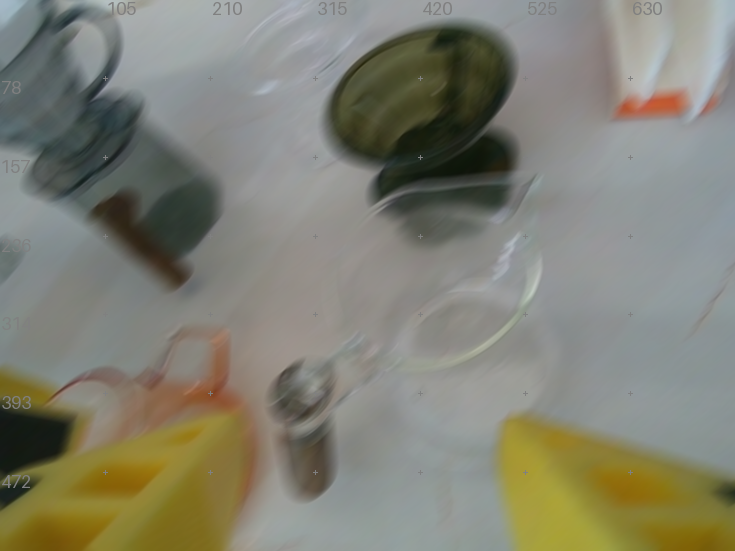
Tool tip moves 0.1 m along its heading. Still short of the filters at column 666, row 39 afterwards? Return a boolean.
true
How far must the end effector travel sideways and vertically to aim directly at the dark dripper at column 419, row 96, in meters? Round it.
Lining the jaws up with the dark dripper at column 419, row 96 requires a translation of 0.03 m to the right and 0.04 m up.
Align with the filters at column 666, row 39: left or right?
Relative to the end effector, the filters at column 666, row 39 falls on the right.
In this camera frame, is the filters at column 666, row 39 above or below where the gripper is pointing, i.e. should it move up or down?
As shown by the wrist cam, the gripper reaches the filters at column 666, row 39 in aim by moving up.
